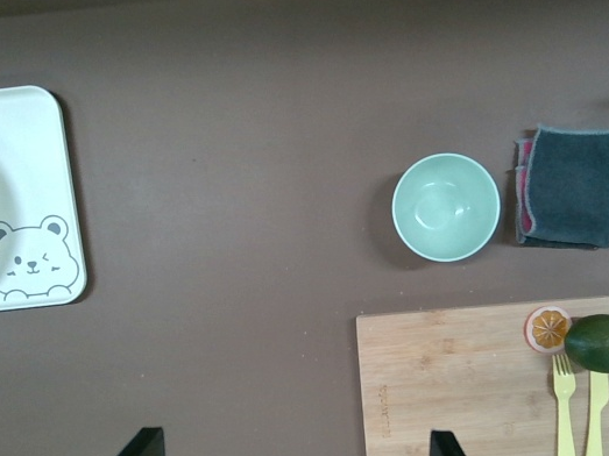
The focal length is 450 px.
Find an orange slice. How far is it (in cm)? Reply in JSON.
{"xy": [550, 322], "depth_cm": 54.3}
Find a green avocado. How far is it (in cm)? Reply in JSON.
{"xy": [601, 342], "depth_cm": 49.3}
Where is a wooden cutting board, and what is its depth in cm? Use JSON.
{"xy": [459, 371], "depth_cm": 55.4}
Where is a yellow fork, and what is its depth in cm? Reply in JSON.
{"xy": [565, 385], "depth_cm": 54.5}
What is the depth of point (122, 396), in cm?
57.6
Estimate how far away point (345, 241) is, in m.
0.558
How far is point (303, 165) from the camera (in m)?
0.552
